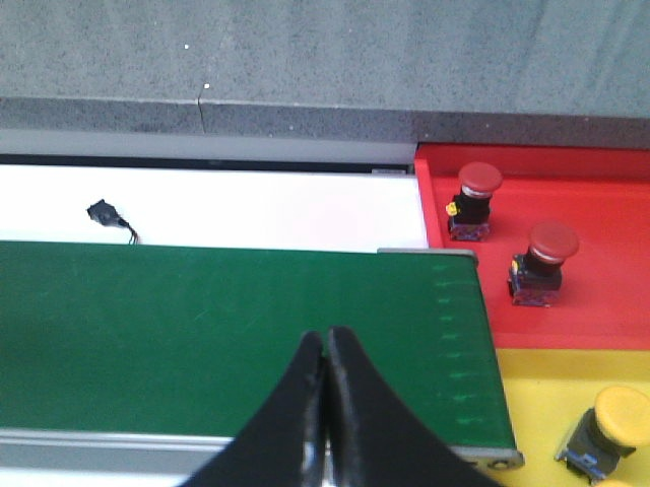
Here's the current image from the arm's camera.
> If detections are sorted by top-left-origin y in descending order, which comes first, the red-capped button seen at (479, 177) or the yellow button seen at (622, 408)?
the yellow button
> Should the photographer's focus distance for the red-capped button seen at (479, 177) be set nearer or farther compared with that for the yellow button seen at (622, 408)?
farther
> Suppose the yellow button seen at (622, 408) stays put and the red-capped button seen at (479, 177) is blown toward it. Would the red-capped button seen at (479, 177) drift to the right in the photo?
yes
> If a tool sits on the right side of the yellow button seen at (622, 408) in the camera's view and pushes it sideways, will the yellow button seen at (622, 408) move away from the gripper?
no
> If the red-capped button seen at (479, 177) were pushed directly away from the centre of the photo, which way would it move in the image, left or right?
right
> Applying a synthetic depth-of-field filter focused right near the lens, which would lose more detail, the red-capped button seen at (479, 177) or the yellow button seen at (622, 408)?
the red-capped button
